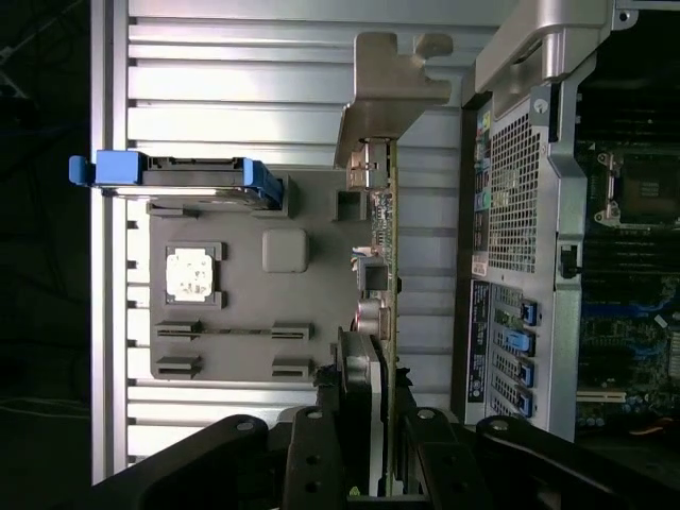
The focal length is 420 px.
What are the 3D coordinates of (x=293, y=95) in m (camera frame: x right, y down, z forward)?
(-0.044, -0.162, 0.410)

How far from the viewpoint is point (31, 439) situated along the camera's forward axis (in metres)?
1.332

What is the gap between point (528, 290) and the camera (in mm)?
283

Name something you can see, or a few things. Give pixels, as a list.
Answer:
- gpu (385, 255)

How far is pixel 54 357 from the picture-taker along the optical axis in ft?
4.297

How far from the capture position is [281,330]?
39.2cm

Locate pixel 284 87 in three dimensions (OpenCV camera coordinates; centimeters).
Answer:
(-5.4, -17.0, 40.9)

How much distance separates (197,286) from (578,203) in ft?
1.053

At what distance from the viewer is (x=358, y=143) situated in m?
0.137

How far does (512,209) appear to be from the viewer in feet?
1.028

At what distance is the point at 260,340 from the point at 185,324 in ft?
0.241

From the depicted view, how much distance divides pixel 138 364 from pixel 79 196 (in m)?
1.084

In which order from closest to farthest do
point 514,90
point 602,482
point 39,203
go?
point 602,482 → point 514,90 → point 39,203

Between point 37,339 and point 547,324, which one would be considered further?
point 37,339

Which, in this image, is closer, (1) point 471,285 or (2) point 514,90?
(2) point 514,90

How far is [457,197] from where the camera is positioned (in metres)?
0.412

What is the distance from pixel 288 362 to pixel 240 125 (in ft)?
0.776

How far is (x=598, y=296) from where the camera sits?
39.9 cm
